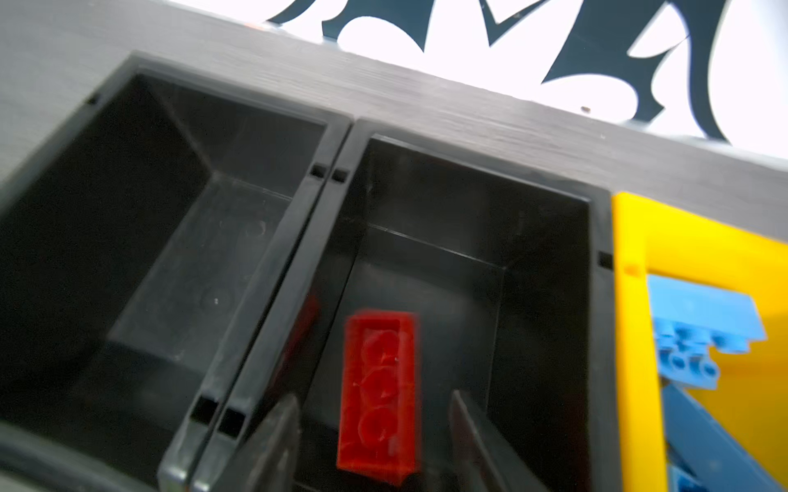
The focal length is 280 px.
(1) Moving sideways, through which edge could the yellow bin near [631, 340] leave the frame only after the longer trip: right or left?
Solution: left
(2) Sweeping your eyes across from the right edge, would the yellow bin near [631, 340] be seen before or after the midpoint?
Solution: before
